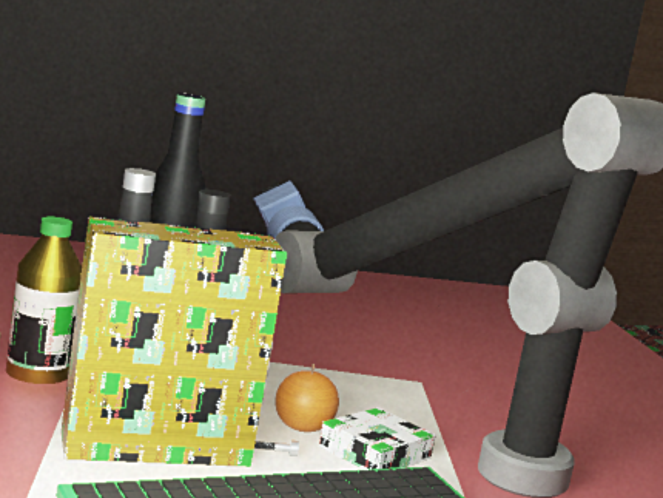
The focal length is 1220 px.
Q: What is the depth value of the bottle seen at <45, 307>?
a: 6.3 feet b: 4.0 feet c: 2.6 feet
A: b
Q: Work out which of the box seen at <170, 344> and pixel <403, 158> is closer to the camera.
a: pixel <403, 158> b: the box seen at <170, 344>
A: b
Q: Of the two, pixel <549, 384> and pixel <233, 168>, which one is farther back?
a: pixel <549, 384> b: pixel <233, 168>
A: b
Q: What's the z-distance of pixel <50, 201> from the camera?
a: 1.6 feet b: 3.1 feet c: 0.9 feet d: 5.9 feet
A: d
